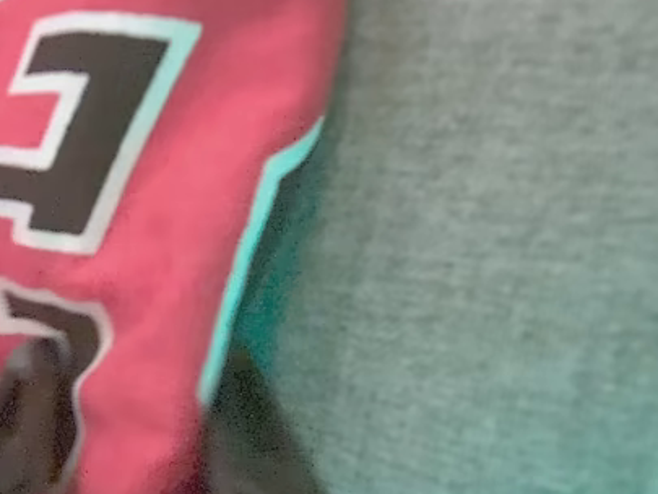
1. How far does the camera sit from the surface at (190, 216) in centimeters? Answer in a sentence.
In this image, the depth of the surface at (190, 216) is roughly 8.5 centimeters.
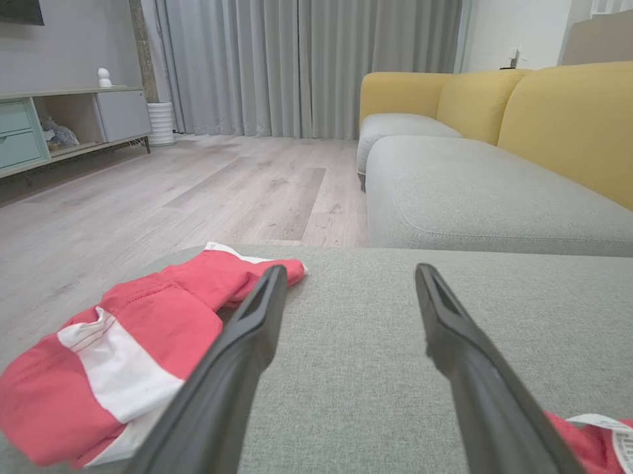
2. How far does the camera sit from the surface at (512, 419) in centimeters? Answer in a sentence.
In this image, the depth of the surface at (512, 419) is roughly 5.4 centimeters.
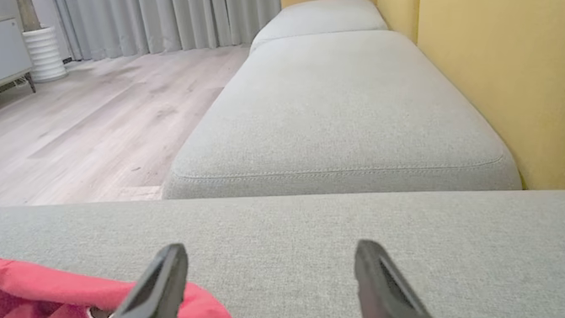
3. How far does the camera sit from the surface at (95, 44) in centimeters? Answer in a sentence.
In this image, the depth of the surface at (95, 44) is roughly 392.0 centimeters.
